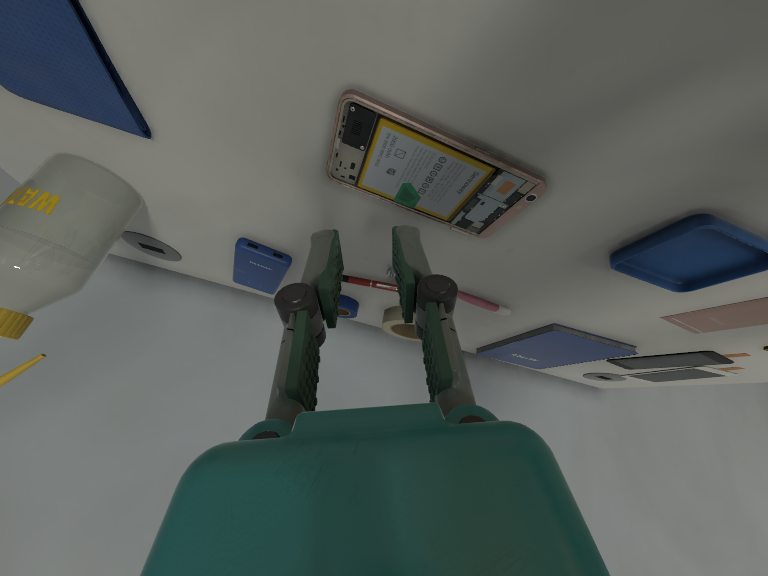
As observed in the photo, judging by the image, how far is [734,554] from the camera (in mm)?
668

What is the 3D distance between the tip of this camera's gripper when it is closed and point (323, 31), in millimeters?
120

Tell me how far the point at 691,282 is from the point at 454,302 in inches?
11.76

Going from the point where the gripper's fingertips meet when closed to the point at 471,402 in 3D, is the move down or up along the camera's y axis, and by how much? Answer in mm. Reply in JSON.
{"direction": "down", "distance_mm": 43}

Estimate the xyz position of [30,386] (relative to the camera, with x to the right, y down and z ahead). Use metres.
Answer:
(-0.492, 0.137, 0.391)

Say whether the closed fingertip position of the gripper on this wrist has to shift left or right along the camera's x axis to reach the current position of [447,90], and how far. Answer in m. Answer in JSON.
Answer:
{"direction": "right", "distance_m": 0.043}

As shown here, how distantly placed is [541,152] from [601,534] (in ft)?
2.62

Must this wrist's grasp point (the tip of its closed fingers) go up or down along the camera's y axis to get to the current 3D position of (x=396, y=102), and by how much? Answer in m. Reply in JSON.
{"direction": "up", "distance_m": 0.098}

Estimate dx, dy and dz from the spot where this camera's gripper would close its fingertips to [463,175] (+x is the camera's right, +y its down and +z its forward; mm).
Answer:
(63, -67, 60)

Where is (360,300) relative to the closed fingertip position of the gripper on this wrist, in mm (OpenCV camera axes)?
(-31, 32, 326)

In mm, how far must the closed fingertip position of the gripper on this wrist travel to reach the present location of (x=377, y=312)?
367

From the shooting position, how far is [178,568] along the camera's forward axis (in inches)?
1.57

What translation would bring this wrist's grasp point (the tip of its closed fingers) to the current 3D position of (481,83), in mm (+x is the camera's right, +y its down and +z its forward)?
(60, -97, 14)

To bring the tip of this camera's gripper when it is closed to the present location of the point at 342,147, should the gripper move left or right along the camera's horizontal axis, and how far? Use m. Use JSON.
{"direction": "left", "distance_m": 0.021}

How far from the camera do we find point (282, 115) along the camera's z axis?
18.7 cm

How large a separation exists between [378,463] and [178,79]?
0.798ft

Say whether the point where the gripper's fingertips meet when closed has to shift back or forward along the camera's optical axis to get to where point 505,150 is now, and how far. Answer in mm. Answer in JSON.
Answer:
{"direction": "forward", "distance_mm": 45}

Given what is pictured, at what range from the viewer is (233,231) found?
334 millimetres

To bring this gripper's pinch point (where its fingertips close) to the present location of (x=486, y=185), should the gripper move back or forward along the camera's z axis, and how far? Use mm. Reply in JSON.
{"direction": "forward", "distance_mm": 64}

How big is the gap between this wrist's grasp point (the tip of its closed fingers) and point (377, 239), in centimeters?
16.5
